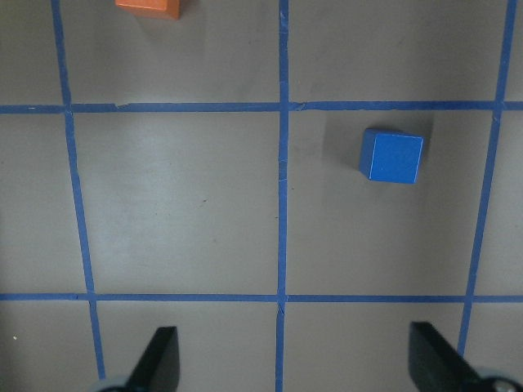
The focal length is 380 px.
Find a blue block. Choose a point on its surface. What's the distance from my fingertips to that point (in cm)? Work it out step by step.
Where the fingertips would meet: pixel (291, 332), depth ≈ 16.0 cm
Blue block: pixel (391, 153), depth ≈ 38.7 cm
Forward = object depth − fingertip depth = 38.7 − 16.0 = 22.7 cm
Right of the fingertips ≈ 11.8 cm
Down from the fingertips ≈ -10.1 cm
Distance = √(forward² + right² + down²) = √(22.7² + 11.8² + (-10.1)²) = 27.5 cm
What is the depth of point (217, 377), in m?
0.521
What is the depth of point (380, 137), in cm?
38.5
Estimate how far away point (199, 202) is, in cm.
45.7
